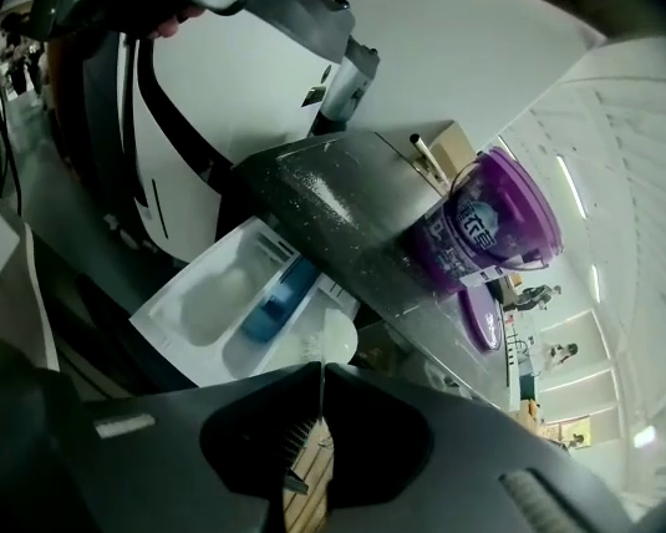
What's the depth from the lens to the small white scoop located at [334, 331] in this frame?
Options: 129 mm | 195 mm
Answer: 129 mm
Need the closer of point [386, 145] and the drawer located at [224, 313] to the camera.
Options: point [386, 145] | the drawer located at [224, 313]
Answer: the drawer located at [224, 313]
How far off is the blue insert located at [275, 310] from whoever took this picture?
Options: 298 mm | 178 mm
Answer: 178 mm
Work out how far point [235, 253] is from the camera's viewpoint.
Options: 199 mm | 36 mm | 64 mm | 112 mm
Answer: 199 mm
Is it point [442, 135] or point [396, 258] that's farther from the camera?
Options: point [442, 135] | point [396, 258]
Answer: point [442, 135]
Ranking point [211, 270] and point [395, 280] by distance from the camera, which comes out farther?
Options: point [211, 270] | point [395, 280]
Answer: point [395, 280]
